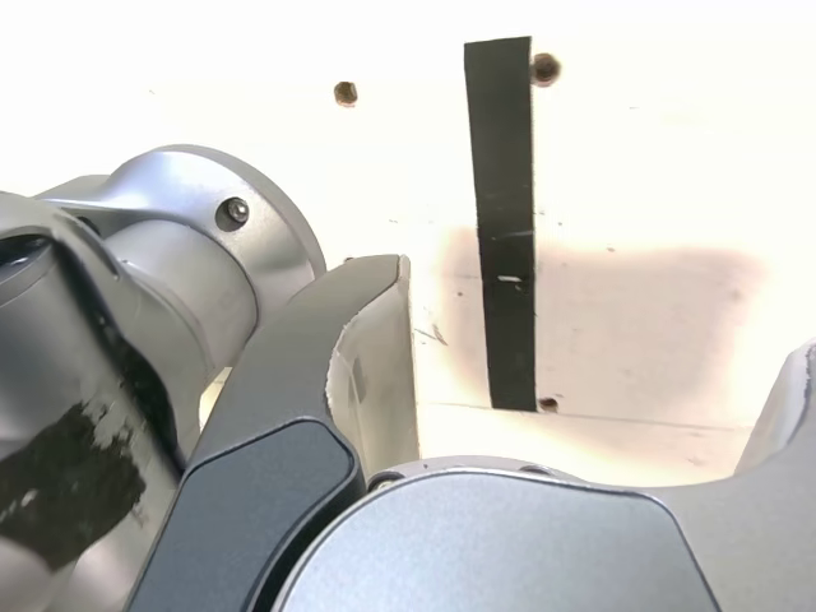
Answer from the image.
Q1. The black strip at (x=506, y=217) or the pale table at (x=663, y=153): which one is nearer the camera?
A1. the pale table

Q2. width of the black strip at (x=506, y=217)?
A2. 2.0 centimeters

